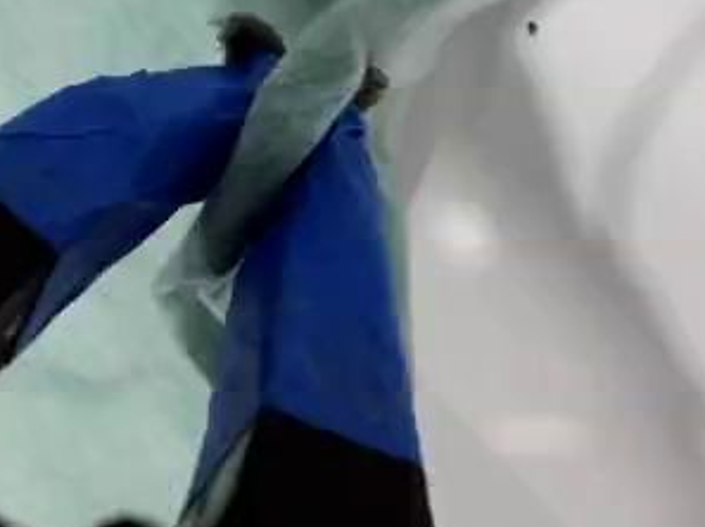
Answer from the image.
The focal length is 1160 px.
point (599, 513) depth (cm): 27.3
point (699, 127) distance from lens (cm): 23.7
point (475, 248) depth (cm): 25.9
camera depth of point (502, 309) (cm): 26.3
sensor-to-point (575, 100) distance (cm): 24.1
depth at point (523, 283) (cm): 25.9
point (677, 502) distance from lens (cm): 26.7
